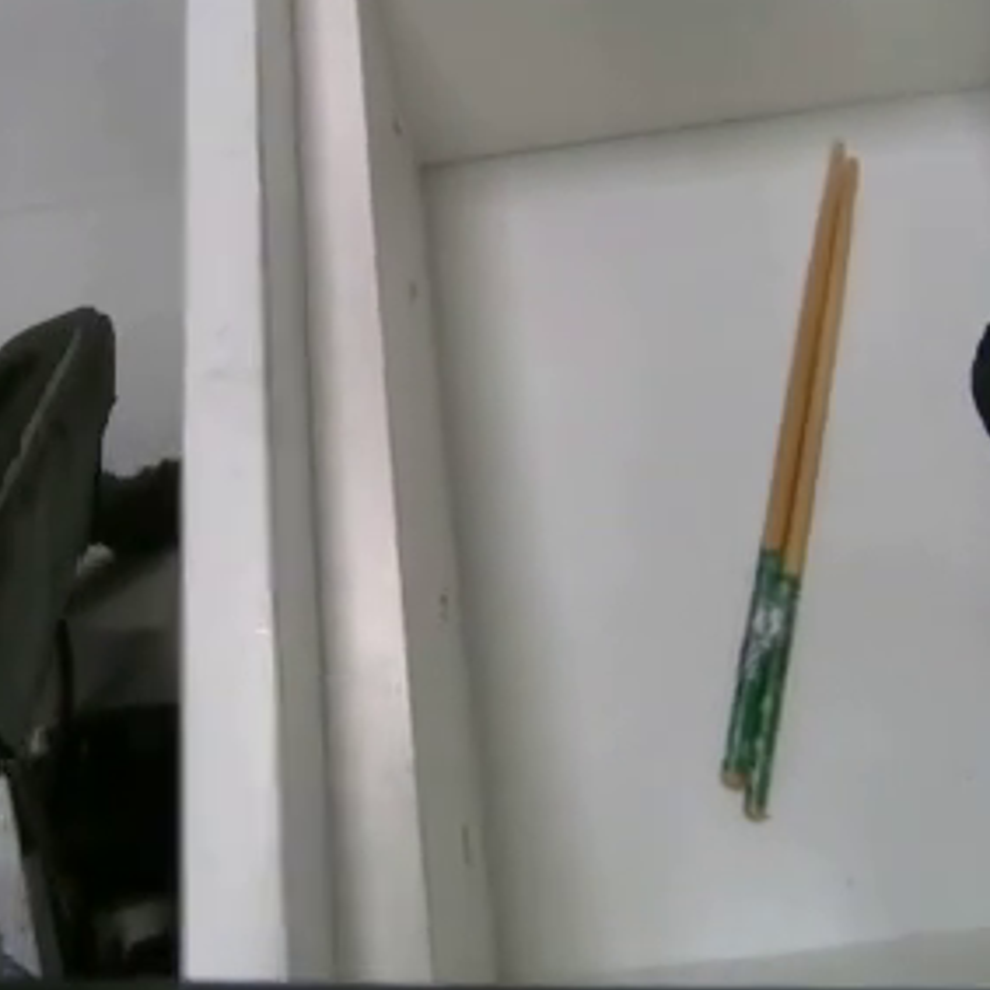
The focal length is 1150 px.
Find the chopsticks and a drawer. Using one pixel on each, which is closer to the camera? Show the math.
Chopsticks: pixel (795, 484), depth ≈ 37.1 cm
Drawer: pixel (351, 453), depth ≈ 25.8 cm
Depths: 25.8 < 37.1
Closer: drawer
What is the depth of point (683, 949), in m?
0.322
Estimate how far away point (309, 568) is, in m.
0.238
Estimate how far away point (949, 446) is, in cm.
36.1
